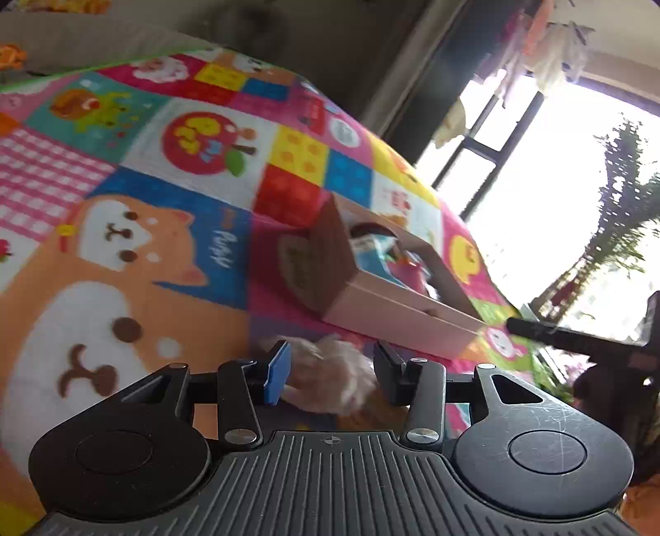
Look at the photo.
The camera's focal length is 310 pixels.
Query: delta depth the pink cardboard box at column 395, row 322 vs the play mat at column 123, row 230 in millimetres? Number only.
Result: 69
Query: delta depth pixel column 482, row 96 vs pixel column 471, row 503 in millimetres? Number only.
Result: 2729
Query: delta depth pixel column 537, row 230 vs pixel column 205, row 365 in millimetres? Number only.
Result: 1925
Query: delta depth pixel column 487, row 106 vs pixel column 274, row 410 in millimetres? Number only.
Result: 2498
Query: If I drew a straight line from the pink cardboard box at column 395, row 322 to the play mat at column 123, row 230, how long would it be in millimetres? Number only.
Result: 286
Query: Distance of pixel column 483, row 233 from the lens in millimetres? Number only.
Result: 2608
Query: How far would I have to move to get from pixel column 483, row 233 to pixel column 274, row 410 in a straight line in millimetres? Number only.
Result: 2848
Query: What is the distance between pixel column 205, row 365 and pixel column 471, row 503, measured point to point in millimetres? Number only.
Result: 190
